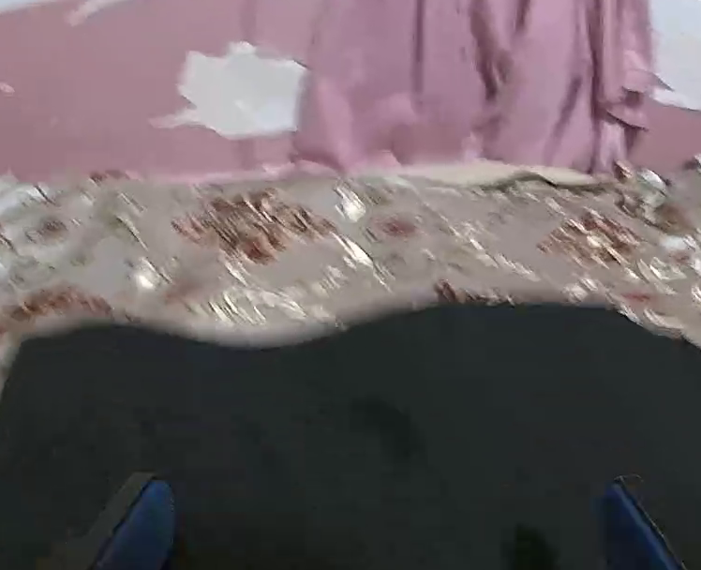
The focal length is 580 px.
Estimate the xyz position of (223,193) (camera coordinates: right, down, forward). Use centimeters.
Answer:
(-16.5, -11.9, 73.4)

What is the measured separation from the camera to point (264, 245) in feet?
2.12

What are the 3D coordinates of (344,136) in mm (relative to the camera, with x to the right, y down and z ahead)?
(-12, -256, 974)

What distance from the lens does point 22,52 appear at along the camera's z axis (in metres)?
0.84

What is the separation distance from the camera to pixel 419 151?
1.00 metres

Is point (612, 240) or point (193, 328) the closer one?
point (193, 328)

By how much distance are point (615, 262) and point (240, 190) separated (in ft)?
1.57

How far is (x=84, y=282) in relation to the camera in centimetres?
55.5

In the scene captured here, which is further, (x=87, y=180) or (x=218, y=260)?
(x=87, y=180)

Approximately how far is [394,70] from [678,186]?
0.61 meters

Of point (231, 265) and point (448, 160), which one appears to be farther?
point (448, 160)

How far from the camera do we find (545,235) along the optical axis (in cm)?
73.6

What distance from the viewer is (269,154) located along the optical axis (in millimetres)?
1004

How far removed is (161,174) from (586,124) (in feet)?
2.55

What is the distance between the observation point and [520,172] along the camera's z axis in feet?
3.21

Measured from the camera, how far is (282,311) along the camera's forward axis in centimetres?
46.9

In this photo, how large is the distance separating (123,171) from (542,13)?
2.579 ft
